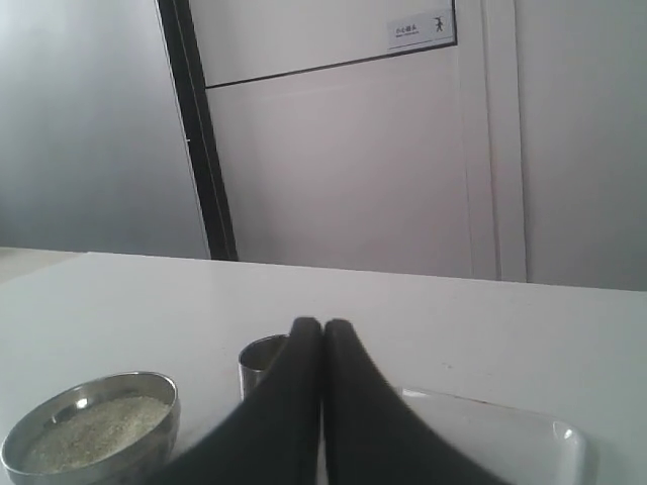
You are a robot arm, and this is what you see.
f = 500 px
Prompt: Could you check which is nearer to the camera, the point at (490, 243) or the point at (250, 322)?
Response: the point at (250, 322)

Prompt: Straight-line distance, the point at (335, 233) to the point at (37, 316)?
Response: 69.7 cm

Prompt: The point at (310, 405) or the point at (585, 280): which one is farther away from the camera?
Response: the point at (585, 280)

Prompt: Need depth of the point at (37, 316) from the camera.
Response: 90.9 cm

